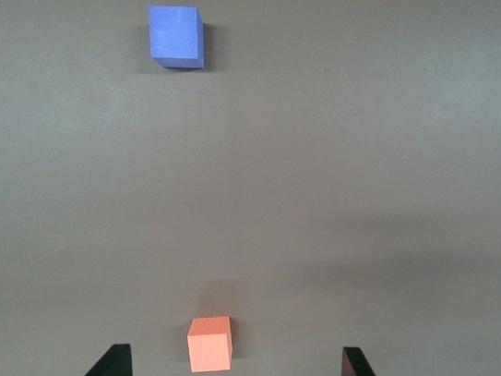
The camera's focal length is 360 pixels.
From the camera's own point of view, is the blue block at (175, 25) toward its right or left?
Left.
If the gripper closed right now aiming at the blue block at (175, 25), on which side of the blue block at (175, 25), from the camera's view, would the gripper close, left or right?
Right.
